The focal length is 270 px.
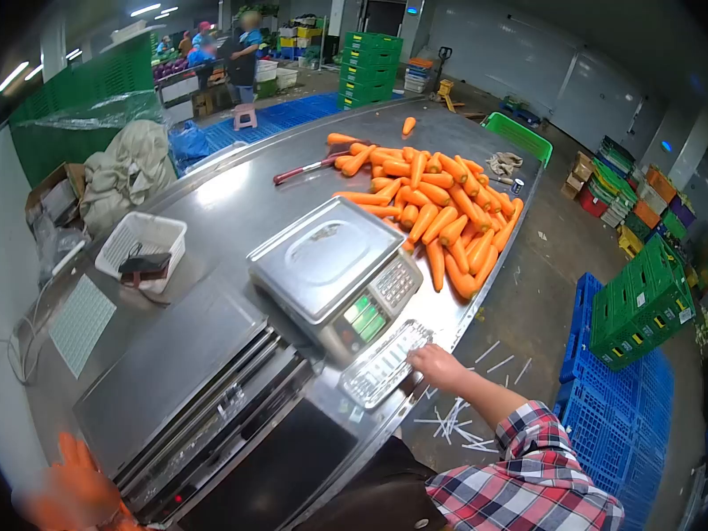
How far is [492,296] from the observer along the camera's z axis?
172.9cm

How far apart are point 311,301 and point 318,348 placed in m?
0.105

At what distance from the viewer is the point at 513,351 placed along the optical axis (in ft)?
4.724

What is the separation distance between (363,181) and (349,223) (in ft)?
1.350

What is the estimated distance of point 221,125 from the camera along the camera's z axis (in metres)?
2.509

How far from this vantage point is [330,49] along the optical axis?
451.8 centimetres

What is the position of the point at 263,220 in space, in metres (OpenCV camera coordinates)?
(-0.293, -0.144, 0.835)

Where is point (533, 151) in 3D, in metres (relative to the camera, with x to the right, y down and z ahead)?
(1.343, -0.871, 1.592)

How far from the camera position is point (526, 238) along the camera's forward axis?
212.2 cm

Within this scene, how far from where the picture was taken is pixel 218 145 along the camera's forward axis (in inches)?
86.23

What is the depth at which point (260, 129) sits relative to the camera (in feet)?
8.110

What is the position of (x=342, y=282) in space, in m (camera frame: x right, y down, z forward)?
(-0.026, 0.036, 0.596)

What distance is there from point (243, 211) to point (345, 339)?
56.6 centimetres

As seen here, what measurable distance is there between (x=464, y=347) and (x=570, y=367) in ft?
2.714

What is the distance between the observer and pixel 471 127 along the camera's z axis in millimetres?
1628

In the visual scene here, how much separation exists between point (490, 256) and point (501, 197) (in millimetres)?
319

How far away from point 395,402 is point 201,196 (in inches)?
37.52

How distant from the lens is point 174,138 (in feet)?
5.386
